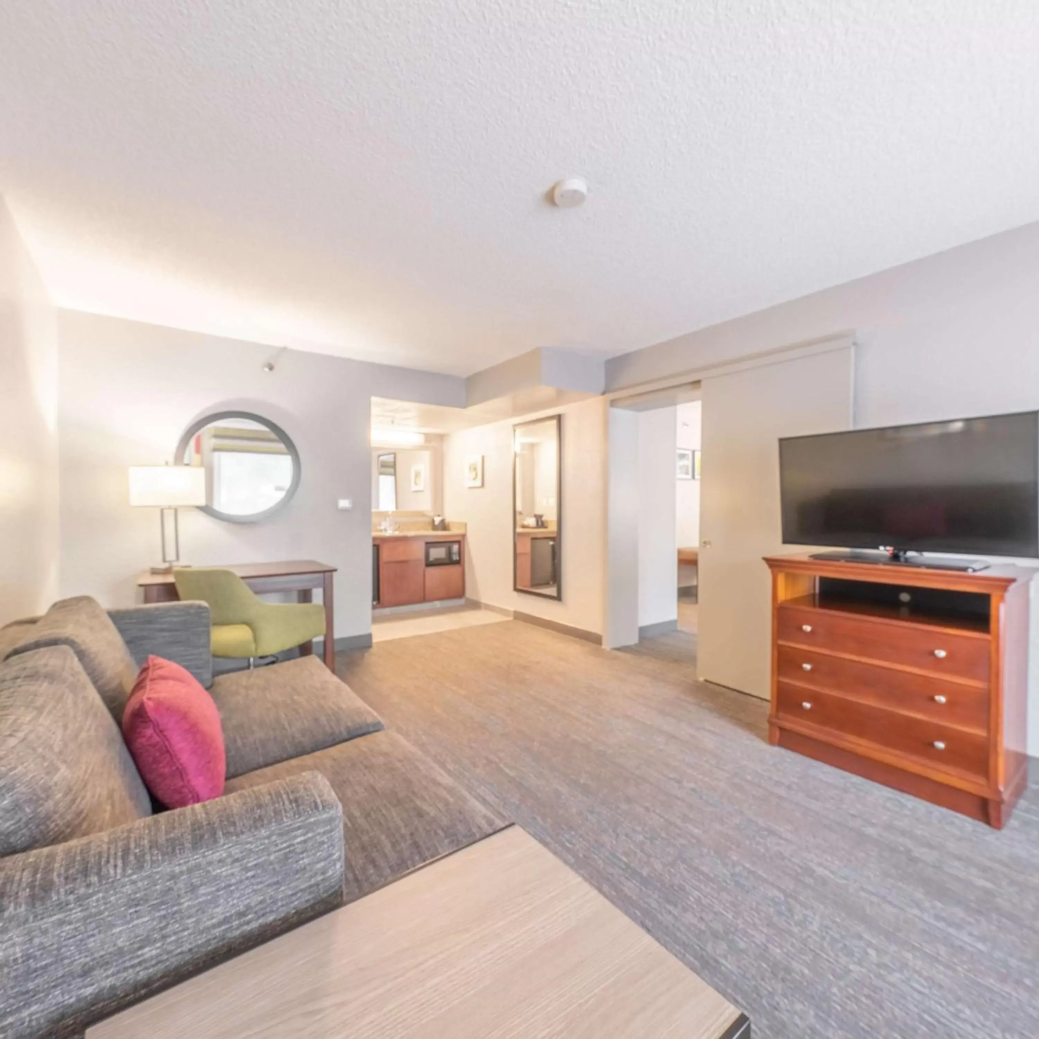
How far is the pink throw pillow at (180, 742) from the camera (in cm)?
119.8
